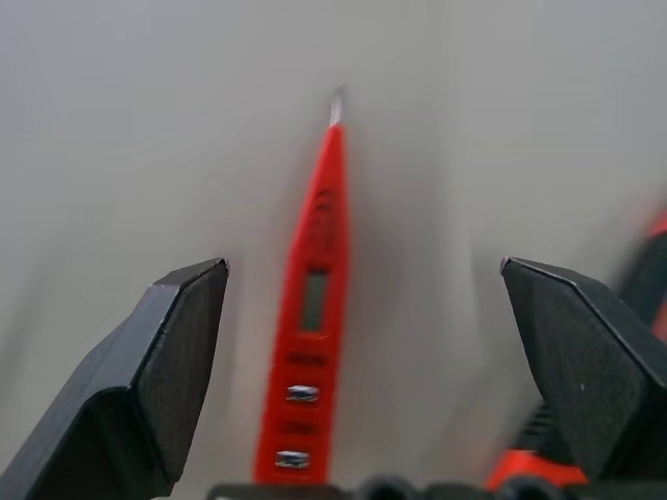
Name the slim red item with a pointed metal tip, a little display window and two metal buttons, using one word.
Tester
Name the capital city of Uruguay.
Montevideo
Let me know whether pixel (466, 340) is farther from the camera than 16 cm. Write 1 for yes and 0 for no.
0
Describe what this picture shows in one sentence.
A red pen-shaped tester with a metal tip and a small display lies on a pale surface between two dark gripper fingers, with a blurry red and black object at the right.
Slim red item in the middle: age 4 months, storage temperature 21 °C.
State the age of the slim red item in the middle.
4 months
the depth at pixel (415, 227) (centimetres)?
12.2 cm.
camera to the small orange tester screwdriver near (313, 313) distance pls
Measure in centimetres.
10.5 cm.
